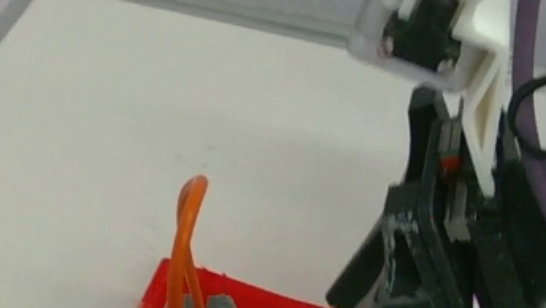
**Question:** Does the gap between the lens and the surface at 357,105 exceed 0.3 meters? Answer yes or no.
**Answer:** yes

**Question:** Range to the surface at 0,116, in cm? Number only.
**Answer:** 62.0

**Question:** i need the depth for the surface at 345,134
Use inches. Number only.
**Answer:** 24.0

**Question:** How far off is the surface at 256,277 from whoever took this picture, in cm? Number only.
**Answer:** 52.1

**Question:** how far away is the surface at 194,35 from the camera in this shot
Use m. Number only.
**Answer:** 0.686

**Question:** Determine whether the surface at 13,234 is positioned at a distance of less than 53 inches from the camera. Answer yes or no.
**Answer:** yes

